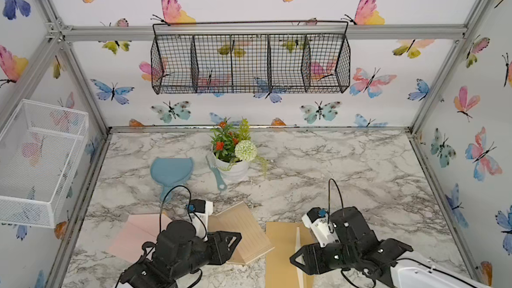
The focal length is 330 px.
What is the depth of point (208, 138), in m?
0.993
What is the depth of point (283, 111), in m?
1.232
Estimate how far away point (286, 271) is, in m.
0.894
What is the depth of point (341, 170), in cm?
112.1
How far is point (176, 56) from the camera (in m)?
0.993
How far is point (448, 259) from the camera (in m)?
0.917
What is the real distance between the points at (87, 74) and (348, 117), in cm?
93.7
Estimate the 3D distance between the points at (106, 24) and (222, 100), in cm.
43.5
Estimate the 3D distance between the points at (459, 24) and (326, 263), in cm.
79.3
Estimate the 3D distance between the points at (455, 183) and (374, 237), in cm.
56.5
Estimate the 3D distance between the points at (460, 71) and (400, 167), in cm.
35.0
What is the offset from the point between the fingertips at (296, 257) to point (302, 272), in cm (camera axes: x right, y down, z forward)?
2.5, 5.8, 5.9
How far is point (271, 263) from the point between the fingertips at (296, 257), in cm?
10.6
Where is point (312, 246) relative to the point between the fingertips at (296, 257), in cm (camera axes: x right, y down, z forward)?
1.9, -5.2, -9.4
